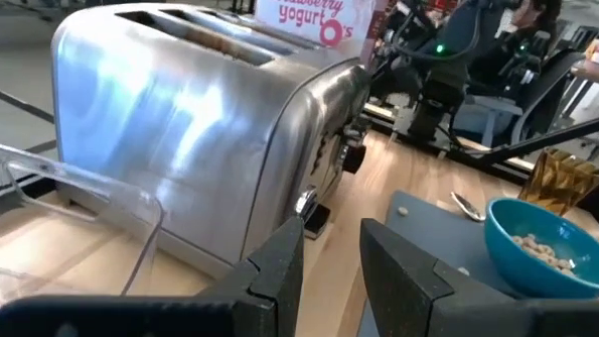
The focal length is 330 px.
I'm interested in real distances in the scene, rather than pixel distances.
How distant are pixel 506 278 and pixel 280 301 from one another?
0.42 metres

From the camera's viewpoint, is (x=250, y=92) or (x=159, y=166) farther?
(x=159, y=166)

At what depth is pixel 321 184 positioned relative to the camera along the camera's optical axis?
13.36 inches

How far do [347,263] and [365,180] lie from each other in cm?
20.0

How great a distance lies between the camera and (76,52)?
0.871 ft

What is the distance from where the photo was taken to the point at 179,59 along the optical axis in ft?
0.81

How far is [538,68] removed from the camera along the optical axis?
4.985 feet

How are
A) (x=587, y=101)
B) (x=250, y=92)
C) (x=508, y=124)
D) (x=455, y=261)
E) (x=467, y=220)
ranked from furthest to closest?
(x=587, y=101)
(x=508, y=124)
(x=467, y=220)
(x=455, y=261)
(x=250, y=92)

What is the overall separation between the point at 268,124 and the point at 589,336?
0.673ft

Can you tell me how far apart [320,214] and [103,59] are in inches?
8.69

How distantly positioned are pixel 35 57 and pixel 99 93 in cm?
339.7

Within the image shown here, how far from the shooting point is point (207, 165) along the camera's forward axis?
0.25 meters

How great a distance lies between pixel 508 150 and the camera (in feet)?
2.14

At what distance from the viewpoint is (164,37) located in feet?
0.84

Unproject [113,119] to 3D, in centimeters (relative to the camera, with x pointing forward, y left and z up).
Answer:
(27.1, 15.4, 4.0)

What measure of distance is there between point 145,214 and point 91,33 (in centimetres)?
15.1

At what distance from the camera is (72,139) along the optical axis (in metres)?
0.30

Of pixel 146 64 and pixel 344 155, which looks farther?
pixel 344 155

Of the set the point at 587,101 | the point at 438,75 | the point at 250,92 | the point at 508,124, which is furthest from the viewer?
the point at 587,101

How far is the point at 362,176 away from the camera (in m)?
0.54

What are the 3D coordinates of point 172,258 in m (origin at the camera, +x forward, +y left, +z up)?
(0.304, 0.118, -0.084)

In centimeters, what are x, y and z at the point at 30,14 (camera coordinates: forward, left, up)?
(325.1, 262.7, 149.9)
